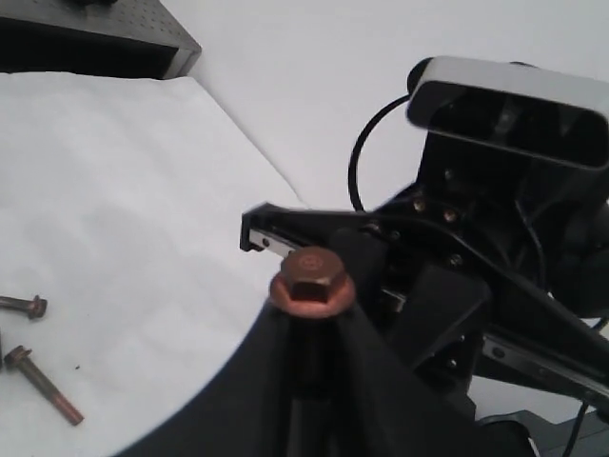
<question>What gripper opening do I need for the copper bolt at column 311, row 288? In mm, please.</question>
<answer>17 millimetres</answer>
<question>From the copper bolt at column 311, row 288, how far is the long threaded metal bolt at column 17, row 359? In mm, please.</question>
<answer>353 millimetres</answer>
